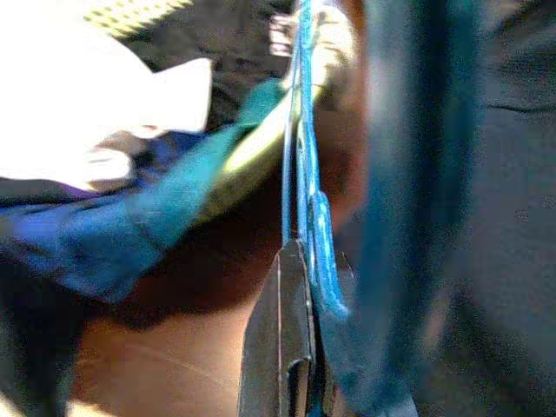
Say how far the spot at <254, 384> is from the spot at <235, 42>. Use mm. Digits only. 284
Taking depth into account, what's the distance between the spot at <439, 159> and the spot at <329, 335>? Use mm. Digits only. 35
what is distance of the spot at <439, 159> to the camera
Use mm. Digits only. 43
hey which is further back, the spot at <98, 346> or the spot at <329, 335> spot at <98, 346>
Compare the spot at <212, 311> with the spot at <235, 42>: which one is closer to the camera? spot at <212, 311>
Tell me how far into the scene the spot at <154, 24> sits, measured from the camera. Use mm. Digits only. 323
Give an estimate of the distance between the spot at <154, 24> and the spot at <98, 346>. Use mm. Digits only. 277
